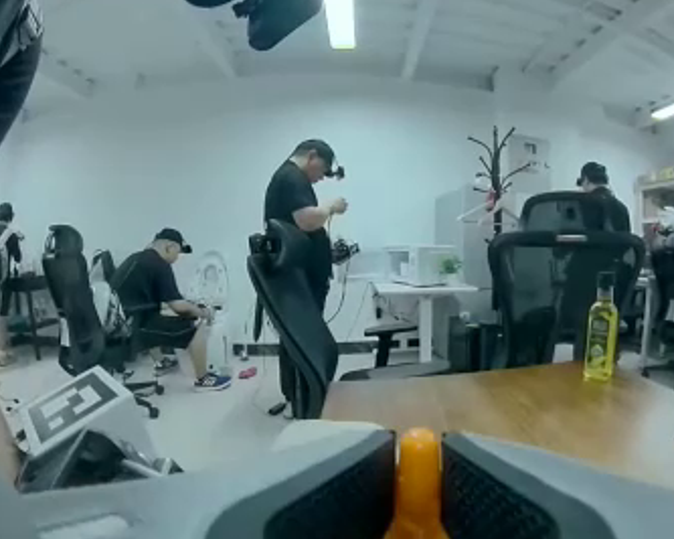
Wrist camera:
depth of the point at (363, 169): 9 feet
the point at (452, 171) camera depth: 9 feet
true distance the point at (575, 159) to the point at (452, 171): 5 feet
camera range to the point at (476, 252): 7 feet
